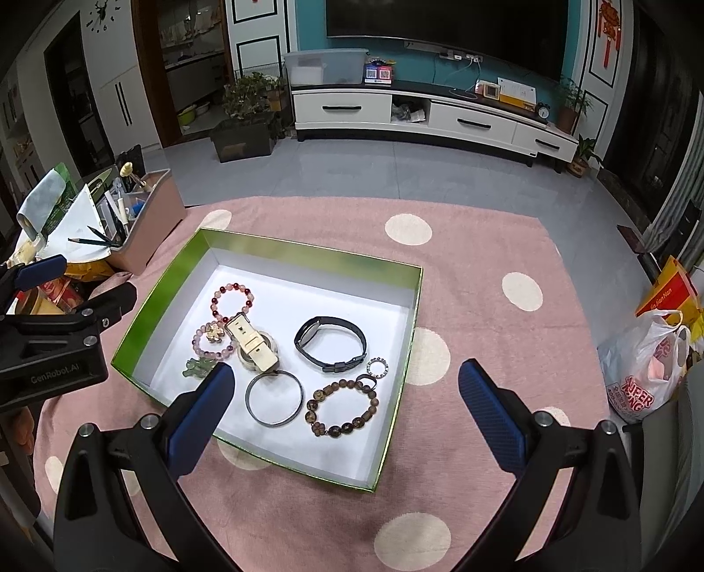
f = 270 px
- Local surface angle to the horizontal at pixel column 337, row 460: 1°
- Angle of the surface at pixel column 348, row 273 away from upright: 3°
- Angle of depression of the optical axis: 53°
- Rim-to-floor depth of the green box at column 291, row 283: 0.07 m
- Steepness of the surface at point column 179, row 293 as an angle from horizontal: 88°
